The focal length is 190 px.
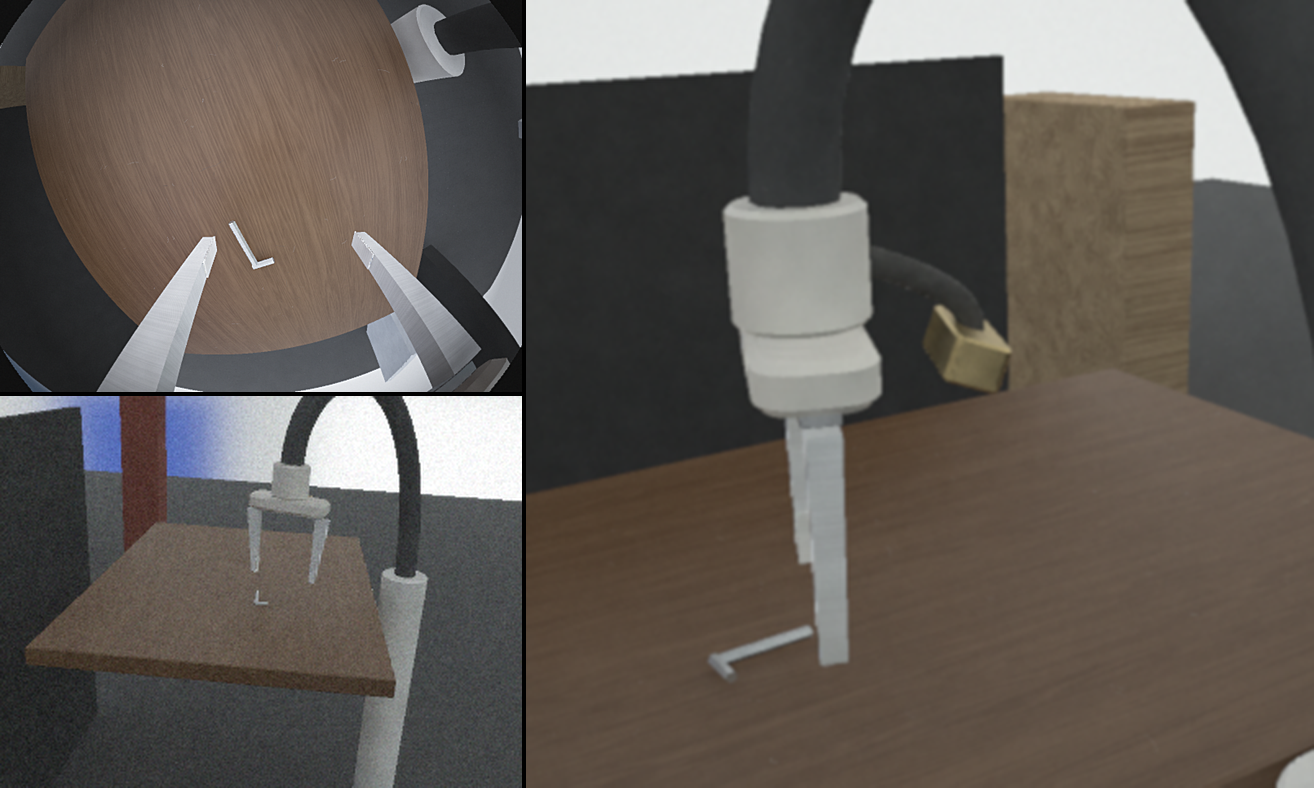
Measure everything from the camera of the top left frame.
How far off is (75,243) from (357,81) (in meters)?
0.435

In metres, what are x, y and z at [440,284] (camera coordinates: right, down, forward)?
(1.155, 0.568, 0.702)

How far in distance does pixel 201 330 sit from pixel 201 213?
0.740ft

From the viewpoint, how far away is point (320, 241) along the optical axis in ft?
0.580

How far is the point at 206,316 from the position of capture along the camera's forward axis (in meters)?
0.228

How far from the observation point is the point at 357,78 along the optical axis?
12.3 centimetres

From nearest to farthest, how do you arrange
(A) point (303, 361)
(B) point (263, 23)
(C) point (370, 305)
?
(B) point (263, 23), (C) point (370, 305), (A) point (303, 361)

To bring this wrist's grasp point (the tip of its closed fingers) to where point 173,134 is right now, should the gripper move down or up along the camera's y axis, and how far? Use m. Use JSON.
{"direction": "up", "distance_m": 0.086}

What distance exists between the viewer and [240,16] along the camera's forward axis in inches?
4.15

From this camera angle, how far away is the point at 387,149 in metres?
0.143

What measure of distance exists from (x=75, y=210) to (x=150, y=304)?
0.185 metres

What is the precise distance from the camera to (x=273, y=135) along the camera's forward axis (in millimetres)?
143

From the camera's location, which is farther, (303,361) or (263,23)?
(303,361)

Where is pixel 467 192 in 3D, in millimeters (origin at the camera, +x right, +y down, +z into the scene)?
(1542, -27, 783)

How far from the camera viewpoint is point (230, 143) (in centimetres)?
14.6

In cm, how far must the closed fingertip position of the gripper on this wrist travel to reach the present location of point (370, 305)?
22.6

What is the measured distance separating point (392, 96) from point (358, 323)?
1.104 feet

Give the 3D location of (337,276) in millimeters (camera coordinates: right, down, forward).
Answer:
(91, 95, 195)

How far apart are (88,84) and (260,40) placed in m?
0.192

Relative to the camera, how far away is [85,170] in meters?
0.153

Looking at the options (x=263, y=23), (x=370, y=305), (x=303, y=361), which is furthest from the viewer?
(x=303, y=361)

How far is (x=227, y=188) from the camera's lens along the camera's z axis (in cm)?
15.9

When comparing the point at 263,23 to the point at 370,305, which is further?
the point at 370,305

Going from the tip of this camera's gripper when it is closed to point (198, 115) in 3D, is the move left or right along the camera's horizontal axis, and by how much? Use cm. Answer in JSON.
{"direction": "left", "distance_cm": 7.0}

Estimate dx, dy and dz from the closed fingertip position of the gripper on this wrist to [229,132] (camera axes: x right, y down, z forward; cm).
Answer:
(-4.4, -8.4, 1.3)

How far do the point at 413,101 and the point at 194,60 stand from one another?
0.207 metres
